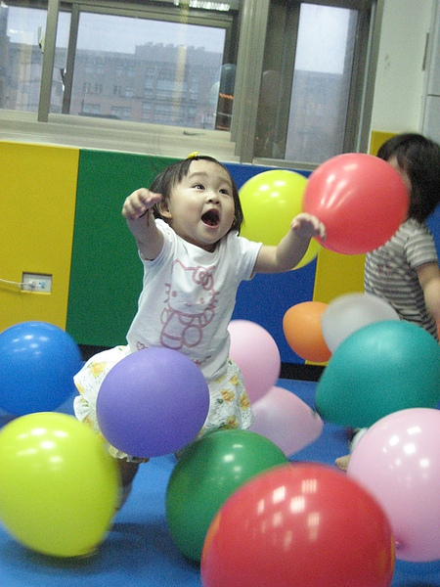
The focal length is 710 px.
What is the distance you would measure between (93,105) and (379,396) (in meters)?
2.04

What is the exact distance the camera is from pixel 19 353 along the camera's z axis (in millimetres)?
1645

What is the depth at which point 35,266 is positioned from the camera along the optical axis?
100 inches

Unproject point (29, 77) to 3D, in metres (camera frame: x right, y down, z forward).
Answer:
(-0.76, -0.87, 2.87)

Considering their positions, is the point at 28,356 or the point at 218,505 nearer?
the point at 218,505

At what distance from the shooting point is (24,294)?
255cm

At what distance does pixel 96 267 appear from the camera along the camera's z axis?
2.54m

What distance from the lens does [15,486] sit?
1.03 m

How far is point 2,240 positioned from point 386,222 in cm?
165

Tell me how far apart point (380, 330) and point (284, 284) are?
4.15 feet

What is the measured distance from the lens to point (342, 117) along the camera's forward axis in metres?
2.88

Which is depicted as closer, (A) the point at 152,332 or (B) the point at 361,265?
(A) the point at 152,332

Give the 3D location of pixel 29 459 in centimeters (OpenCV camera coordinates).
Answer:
(-28, 24, 105)

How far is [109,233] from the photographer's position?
253cm

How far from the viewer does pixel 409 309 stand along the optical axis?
1698 millimetres

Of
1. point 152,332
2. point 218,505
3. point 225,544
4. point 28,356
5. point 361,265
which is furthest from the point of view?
point 361,265

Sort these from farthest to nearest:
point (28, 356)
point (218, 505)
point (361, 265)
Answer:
point (361, 265) > point (28, 356) > point (218, 505)

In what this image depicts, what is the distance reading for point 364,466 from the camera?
104cm

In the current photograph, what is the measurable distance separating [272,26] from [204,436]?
2113mm

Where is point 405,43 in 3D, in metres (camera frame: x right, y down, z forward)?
(0.70, -0.94, 2.69)

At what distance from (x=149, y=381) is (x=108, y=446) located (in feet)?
0.70

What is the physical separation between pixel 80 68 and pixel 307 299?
4.31 ft
